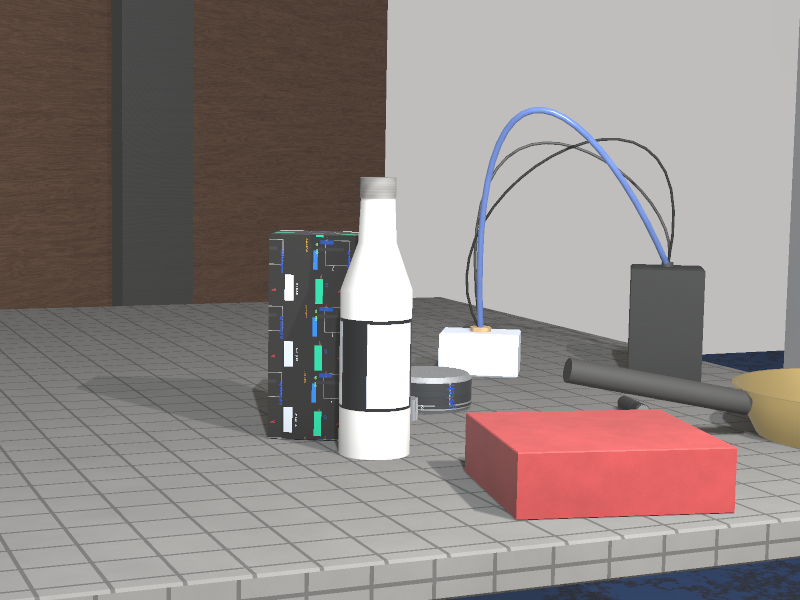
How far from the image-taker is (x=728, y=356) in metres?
6.767

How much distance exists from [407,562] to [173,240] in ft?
9.376

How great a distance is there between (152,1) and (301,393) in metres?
2.532

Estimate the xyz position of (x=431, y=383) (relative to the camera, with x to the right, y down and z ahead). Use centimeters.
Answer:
(3.0, 8.0, 142.5)

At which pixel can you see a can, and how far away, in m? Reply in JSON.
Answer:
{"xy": [441, 389], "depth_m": 1.427}

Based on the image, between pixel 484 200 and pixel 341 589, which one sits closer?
pixel 341 589

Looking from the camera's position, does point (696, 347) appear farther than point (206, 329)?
No

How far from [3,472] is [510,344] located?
665 mm

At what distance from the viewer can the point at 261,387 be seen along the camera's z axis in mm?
1566

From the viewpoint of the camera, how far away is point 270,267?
1282 millimetres

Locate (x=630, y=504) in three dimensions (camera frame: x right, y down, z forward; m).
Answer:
(0.163, 0.144, 1.049)

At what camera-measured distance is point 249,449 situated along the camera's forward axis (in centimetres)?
125.4

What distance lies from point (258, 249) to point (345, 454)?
421.9 centimetres

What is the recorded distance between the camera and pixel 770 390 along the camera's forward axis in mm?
1438

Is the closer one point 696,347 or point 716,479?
point 716,479

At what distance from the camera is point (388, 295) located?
120.8 centimetres

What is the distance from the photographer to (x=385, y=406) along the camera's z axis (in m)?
1.218

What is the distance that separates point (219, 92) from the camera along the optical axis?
510.8 cm
